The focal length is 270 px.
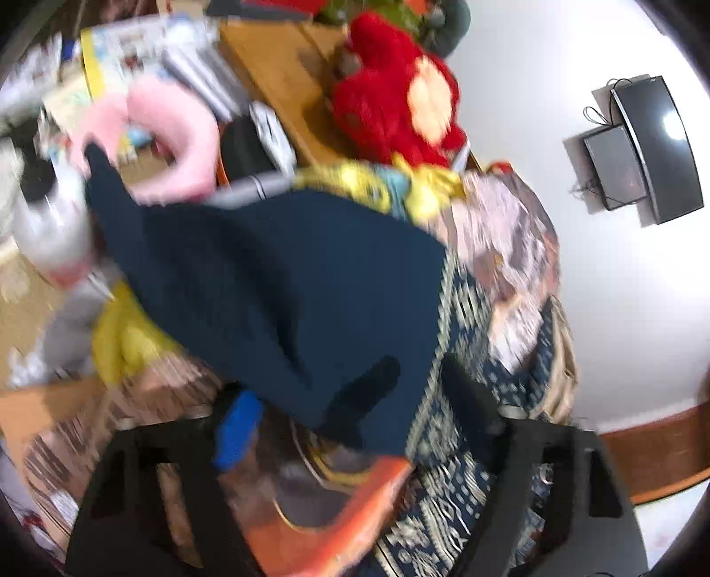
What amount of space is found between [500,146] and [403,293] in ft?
4.719

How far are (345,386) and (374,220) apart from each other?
9.6 cm

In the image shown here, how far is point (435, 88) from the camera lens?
307 millimetres

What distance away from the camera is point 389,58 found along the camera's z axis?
0.255m

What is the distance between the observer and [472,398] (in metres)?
0.083

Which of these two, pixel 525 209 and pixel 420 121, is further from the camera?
pixel 525 209

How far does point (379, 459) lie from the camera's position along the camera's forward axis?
14.4 centimetres

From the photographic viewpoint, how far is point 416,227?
0.172 meters

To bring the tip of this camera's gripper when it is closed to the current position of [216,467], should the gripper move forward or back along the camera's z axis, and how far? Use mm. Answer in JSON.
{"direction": "back", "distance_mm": 79}

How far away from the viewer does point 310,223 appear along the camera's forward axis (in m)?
0.138

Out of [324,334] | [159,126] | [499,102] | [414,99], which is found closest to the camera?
[324,334]

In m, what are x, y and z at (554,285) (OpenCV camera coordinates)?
(0.577, -0.001, 0.643)

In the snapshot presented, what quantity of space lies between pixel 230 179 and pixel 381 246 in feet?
0.617

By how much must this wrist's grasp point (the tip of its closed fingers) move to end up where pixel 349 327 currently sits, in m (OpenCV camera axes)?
(-0.003, -0.015, 0.000)

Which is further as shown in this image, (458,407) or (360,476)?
(360,476)

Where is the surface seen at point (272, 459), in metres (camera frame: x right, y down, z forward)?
(-0.040, 0.082, 0.106)

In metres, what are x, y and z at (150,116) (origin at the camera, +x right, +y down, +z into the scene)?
(-0.221, -0.182, 0.187)

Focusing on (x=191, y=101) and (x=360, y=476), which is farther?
(x=191, y=101)

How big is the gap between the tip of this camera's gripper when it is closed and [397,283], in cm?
4.7

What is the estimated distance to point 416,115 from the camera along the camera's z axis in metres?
0.293

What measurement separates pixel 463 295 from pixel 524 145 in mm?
1392

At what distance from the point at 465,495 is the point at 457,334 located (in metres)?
0.202

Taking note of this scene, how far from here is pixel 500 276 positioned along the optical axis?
14.11 inches

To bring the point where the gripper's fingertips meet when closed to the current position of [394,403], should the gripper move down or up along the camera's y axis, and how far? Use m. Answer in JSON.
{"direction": "down", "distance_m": 0.030}

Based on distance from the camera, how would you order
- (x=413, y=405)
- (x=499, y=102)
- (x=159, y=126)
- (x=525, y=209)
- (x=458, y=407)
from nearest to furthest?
(x=458, y=407) → (x=413, y=405) → (x=159, y=126) → (x=525, y=209) → (x=499, y=102)

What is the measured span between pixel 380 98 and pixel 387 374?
0.918 ft

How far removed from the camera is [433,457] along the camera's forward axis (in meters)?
0.197
